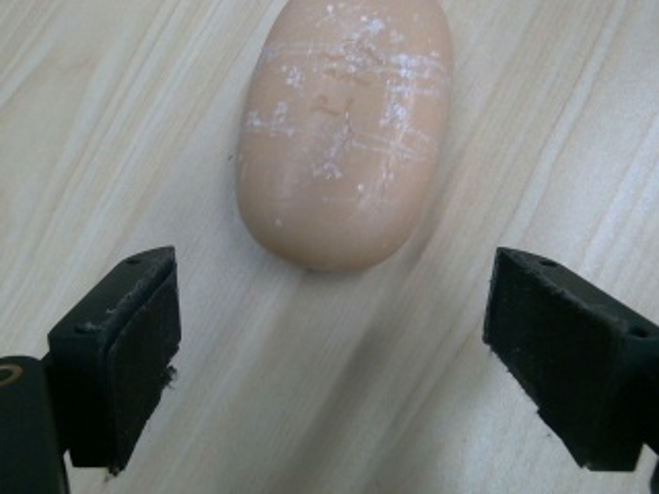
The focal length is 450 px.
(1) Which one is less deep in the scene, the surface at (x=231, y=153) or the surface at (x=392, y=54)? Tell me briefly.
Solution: The surface at (x=392, y=54) sits closer.
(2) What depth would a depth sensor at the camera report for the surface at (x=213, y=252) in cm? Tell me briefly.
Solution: I'd estimate 14.4 cm.
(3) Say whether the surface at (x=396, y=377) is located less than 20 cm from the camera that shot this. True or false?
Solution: true
